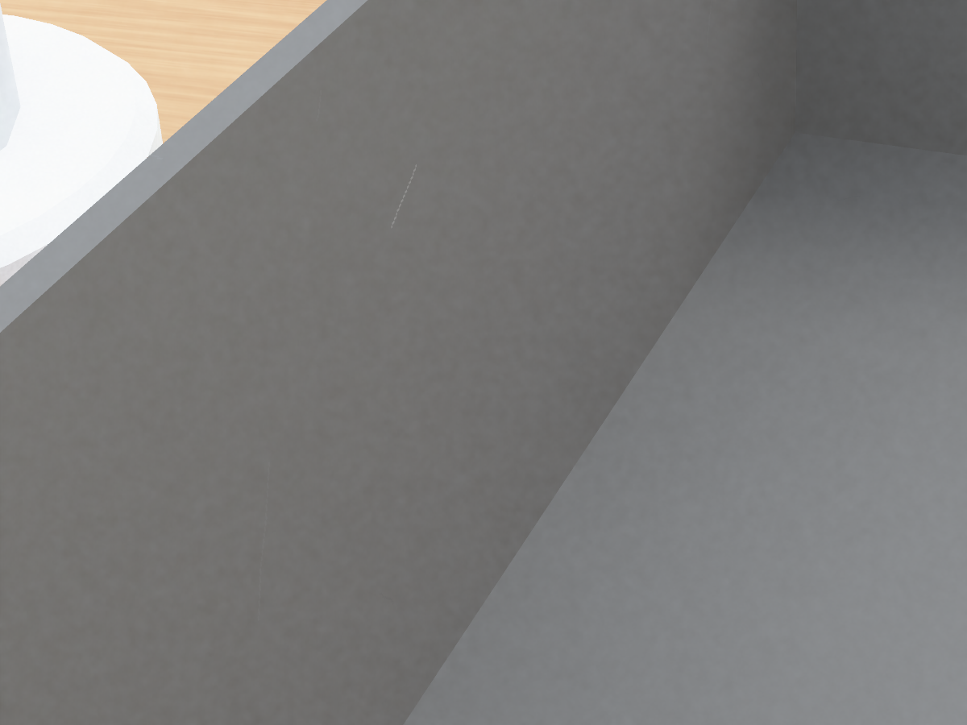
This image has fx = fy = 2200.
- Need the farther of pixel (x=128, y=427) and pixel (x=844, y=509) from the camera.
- pixel (x=844, y=509)
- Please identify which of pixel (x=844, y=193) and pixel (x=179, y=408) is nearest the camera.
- pixel (x=179, y=408)
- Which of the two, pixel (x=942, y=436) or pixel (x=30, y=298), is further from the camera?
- pixel (x=942, y=436)
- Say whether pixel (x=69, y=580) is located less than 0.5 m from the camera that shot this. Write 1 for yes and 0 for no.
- 1
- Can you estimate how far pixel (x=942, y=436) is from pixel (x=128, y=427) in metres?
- 0.192 m
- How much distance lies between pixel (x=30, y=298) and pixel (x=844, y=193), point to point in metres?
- 0.278 m
